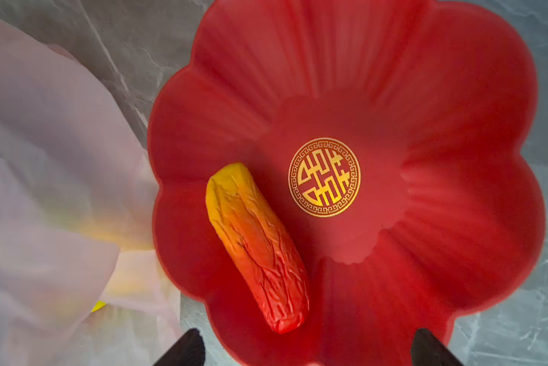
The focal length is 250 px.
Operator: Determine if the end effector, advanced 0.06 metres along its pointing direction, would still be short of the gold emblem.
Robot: yes
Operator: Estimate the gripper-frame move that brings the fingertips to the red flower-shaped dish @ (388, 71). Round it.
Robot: right: 0.06 metres, up: 0.08 metres, forward: 0.13 metres
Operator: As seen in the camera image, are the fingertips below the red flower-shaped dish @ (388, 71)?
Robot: yes
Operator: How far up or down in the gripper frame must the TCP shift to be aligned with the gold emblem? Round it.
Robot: up: 0.01 metres
